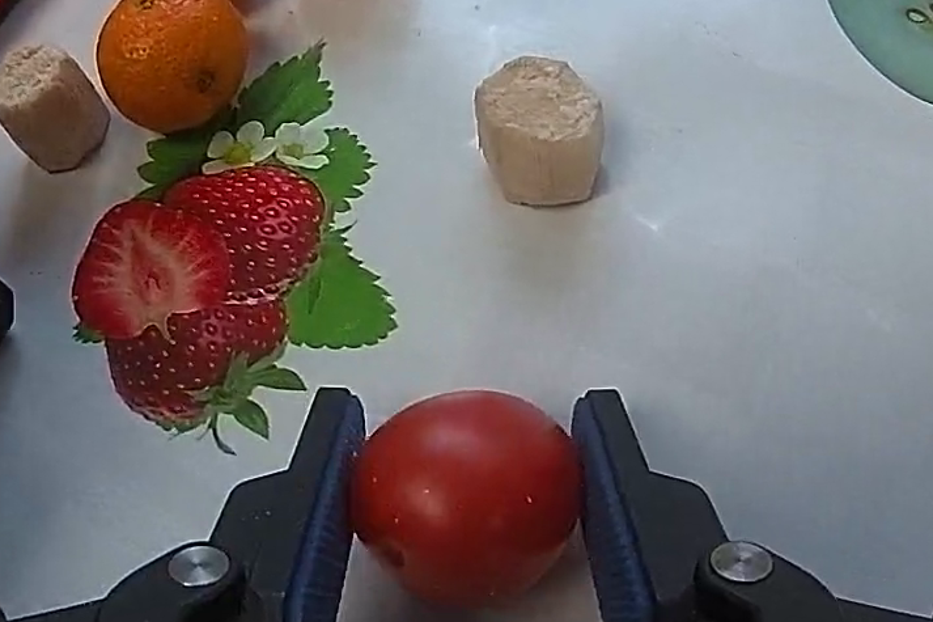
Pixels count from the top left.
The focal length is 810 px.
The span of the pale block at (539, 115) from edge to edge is 2 cm.
